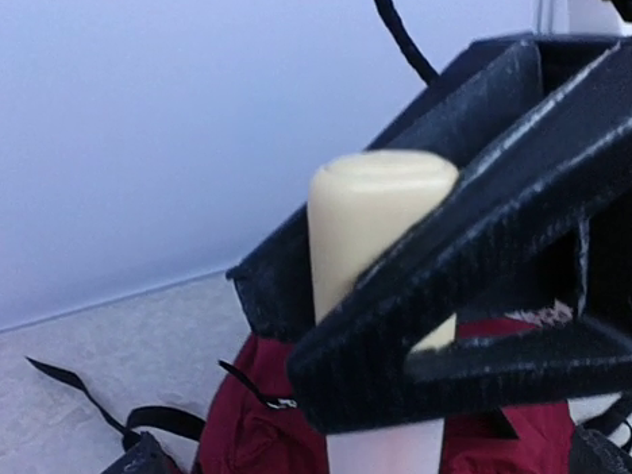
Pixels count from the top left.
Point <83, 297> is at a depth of 0.637 m.
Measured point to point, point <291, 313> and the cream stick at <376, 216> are 0.026 m apart.
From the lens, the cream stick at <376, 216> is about 0.065 m away.
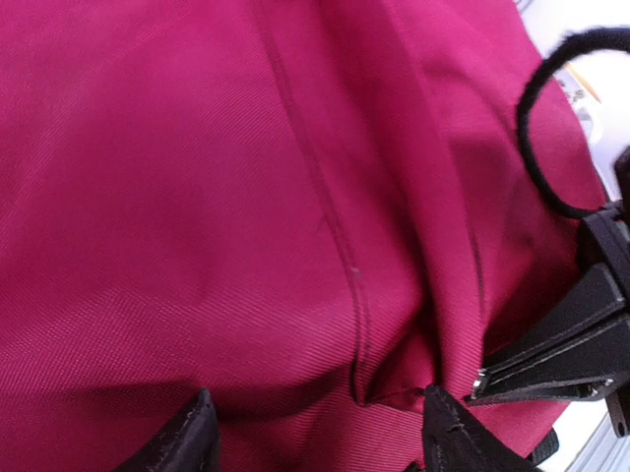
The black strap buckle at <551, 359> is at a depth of 0.106 m.
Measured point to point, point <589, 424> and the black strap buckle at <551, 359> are 0.271 m apart.
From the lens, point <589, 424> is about 0.239 m away.
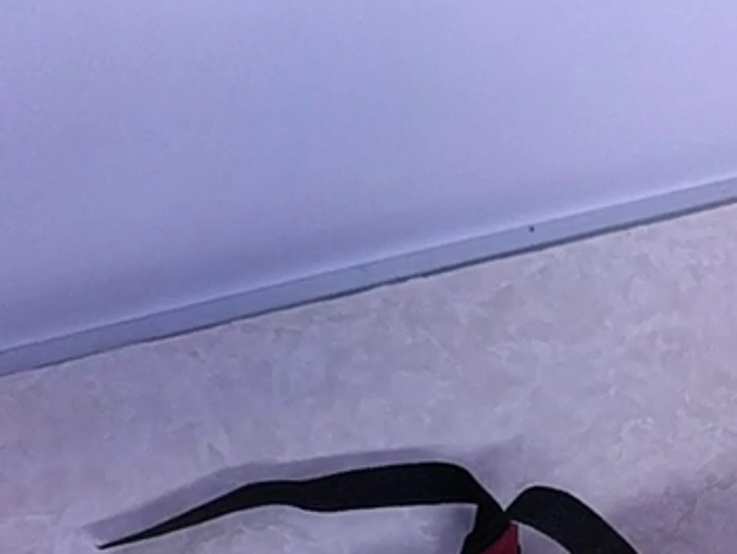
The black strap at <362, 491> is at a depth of 0.403 m.
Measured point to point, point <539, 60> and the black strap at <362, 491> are 0.280 m apart.
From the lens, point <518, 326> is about 0.481 m away.
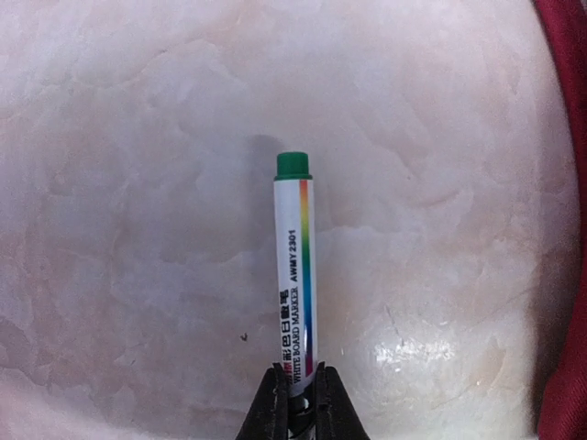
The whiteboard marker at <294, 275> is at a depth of 0.086 m.
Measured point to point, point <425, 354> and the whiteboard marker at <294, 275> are 0.058 m apart.
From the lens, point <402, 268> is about 0.100 m away.
